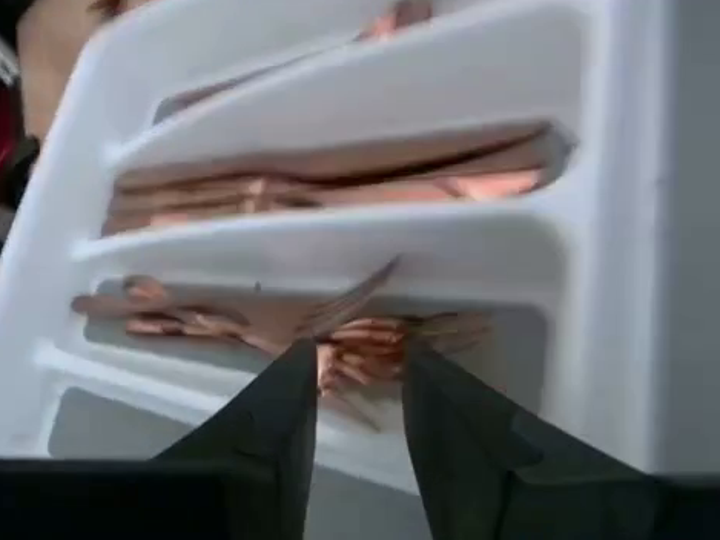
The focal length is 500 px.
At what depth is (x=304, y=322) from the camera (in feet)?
0.581

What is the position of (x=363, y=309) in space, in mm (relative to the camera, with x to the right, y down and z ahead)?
(0, 14, 173)

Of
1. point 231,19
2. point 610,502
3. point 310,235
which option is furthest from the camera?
point 231,19

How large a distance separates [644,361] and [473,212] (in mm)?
57

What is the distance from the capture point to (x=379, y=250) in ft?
0.535

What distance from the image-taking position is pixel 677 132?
0.493 feet

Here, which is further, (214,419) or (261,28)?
(261,28)

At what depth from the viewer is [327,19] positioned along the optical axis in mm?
226

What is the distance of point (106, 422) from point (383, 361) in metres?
0.138

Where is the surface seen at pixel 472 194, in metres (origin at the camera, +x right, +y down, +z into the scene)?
(0.036, -0.025, 0.169)

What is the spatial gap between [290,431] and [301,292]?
124mm

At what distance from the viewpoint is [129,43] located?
255 millimetres

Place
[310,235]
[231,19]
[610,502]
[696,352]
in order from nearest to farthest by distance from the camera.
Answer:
[610,502] → [696,352] → [310,235] → [231,19]

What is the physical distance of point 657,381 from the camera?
0.131 m

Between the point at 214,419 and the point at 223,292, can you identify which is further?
the point at 223,292

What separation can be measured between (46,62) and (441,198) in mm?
471

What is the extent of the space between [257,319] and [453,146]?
0.314 feet

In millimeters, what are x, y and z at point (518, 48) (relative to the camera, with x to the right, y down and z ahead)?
(49, -69, 159)

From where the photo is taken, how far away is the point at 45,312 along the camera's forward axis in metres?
0.230

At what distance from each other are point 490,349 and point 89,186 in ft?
0.705

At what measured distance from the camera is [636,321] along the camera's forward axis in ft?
0.442

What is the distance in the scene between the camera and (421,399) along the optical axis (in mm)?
89

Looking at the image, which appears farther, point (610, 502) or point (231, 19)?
point (231, 19)
